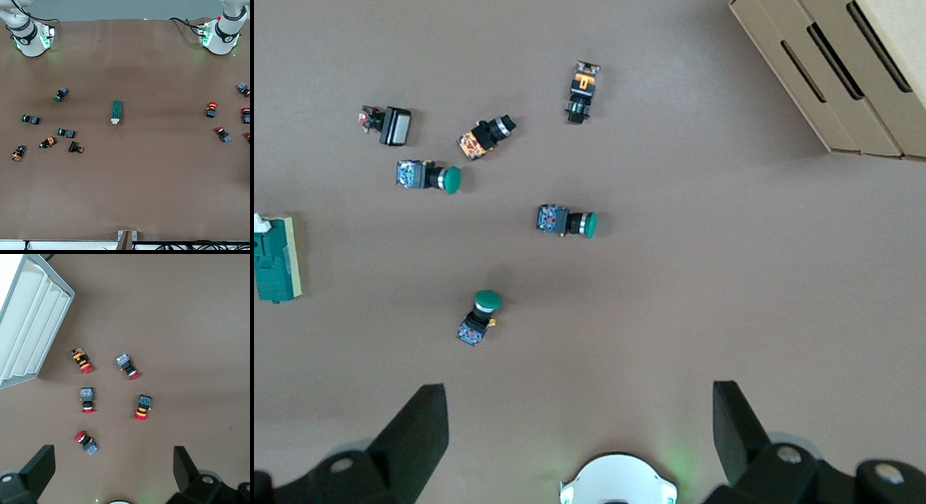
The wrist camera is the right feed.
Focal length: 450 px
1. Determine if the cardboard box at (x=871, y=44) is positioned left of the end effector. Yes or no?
no
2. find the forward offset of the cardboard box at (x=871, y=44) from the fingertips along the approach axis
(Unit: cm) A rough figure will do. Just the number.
23
